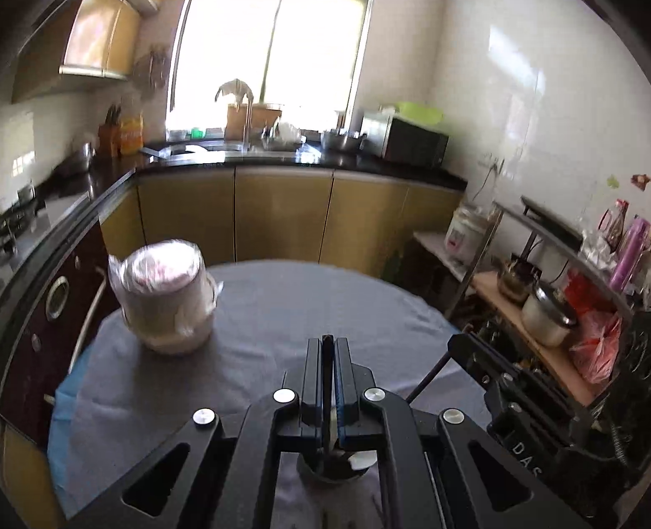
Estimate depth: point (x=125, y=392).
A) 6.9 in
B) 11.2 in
B) 11.2 in
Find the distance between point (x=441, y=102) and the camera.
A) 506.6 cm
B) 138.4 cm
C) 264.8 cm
B) 138.4 cm
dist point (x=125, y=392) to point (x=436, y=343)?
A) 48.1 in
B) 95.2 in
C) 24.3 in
C) 24.3 in
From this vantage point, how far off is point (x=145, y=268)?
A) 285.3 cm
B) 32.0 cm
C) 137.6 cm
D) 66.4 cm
B) 32.0 cm
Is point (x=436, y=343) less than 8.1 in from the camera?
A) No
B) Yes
A) No
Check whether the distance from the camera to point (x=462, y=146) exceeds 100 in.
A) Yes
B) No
B) No
